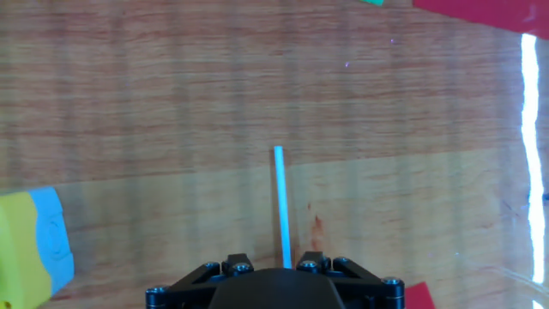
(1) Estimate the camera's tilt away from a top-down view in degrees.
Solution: 4
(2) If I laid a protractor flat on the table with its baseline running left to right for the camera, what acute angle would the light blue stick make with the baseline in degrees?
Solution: 86
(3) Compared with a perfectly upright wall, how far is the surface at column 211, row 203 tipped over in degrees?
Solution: 90
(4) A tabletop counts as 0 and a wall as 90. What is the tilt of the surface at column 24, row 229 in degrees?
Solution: 89
